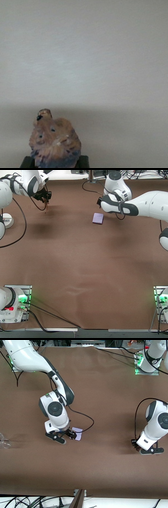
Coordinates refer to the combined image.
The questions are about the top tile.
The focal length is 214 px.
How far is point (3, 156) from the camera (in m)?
0.253
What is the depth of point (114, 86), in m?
0.256
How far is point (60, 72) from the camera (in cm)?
25.4
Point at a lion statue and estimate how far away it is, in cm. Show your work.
Position in the image: (54, 154)
Endpoints: (35, 163), (76, 163)
Size in the image = 76 − 35 = 41 px
True size ≈ 2.6 cm
Depth = focal length × true size / size in the image = 214 × 2.6 / 41 = 13.6 cm
